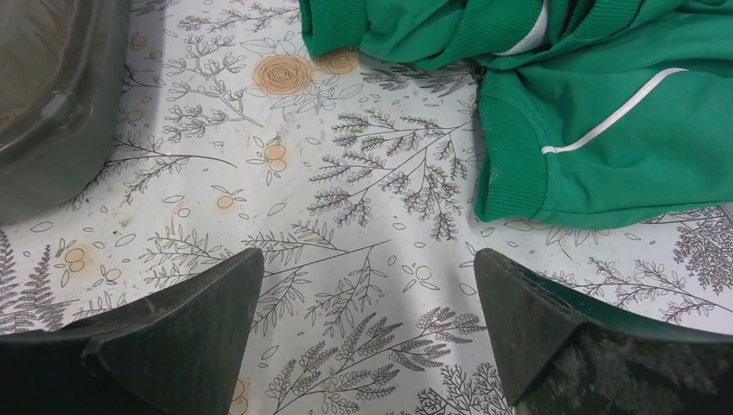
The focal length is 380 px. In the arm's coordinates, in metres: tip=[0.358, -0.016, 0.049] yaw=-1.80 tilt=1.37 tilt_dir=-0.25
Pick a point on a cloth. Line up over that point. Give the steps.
Cloth: pixel (607, 86)
Going straight down, the gripper lands at: (363, 291)
Offset right in the image: about 0.119 m
Offset up in the image: about 0.086 m
Image right, in the arm's axes = (cos(yaw), sin(yaw)) = (cos(-1.80), sin(-1.80)) = (-0.227, -0.974)
Image up, in the arm's axes = (-sin(yaw), cos(yaw)) = (0.974, -0.227)
Move = offset right * image right + offset up * image up = 0.119 * (-0.227, -0.974) + 0.086 * (0.974, -0.227) = (0.057, -0.135) m
Target = tip + move = (0.358, -0.016) + (0.057, -0.135) = (0.415, -0.151) m
Length of the move = sqrt(0.057^2 + (-0.135)^2) = 0.147 m
Lined up before moving (within 0.02 m)? 0.147 >= 0.02, so no
